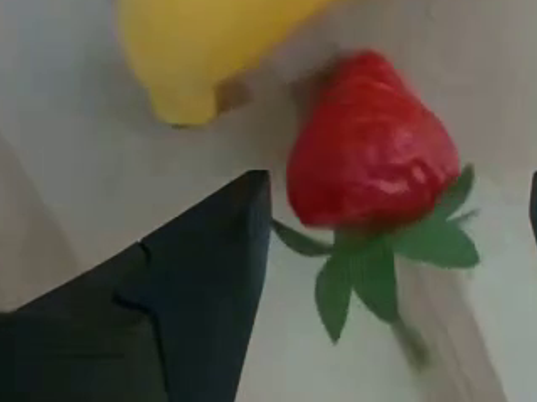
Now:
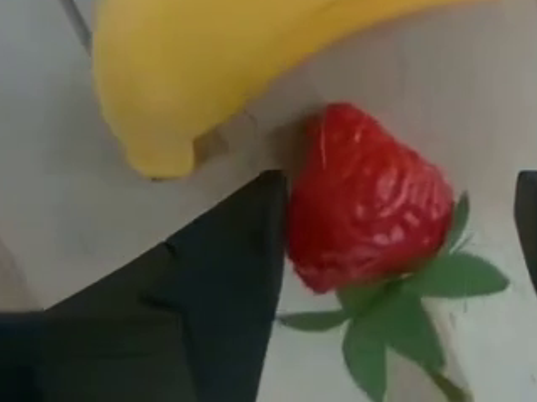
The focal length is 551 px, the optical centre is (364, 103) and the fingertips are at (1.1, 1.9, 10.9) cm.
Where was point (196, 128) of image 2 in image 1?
[216, 75]
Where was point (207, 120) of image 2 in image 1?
[228, 67]
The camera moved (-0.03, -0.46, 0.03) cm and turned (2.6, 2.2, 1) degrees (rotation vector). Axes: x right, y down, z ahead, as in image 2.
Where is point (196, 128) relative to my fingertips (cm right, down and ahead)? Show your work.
Same point in image 1: (216, 75)
Lens distortion: small
Without the rotation = (216, 75) rotated by (-2.6, -2.2, -1) degrees = (193, 103)
Shift in y = 103 - 128 = -25 px
Pixels from centre = 103 - 103 = 0 px
Depth = (focal length * move down - pixels from centre * move ahead) / shift = (551 * (-0.46) - 0 * 0.03) / (-25) = (-253.46 - 0) / (-25) = -253.46 / (-25) = 10.1 cm
Right of the camera = (x - centre x) * depth / focal length = (196 - 364) * 10.1 / 551 = -3.1 cm
Down from the camera = (y - centre y) * depth / focal length = (128 - 103) * 10.1 / 551 = 0.5 cm
Offset = (right, down, depth) - fingertips = (-3.1, 0.5, 10.1) - (1.1, 1.9, 10.9) = (-4.2, -1.4, -0.8) cm
If I closed now, would that point be between the fingertips? maybe
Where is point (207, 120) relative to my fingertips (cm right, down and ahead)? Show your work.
Same point in image 1: (228, 67)
Lens distortion: small
Without the rotation = (228, 67) rotated by (-2.6, -2.2, -1) degrees = (205, 94)
Shift in y = 94 - 120 = -26 px
Pixels from centre = 94 - 103 = -9 px
Depth = (focal length * move down - pixels from centre * move ahead) / shift = (551 * (-0.46) - (-9) * 0.03) / (-26) = (-253.46 - (-0.27)) / (-26) = -253.19 / (-26) = 9.7 cm
Right of the camera = (x - centre x) * depth / focal length = (207 - 364) * 9.7 / 551 = -2.8 cm
Down from the camera = (y - centre y) * depth / focal length = (120 - 103) * 9.7 / 551 = 0.3 cm
Offset = (right, down, depth) - fingertips = (-2.8, 0.3, 9.7) - (1.1, 1.9, 10.9) = (-3.9, -1.6, -1.2) cm
If I closed now, would that point be between the fingertips? no
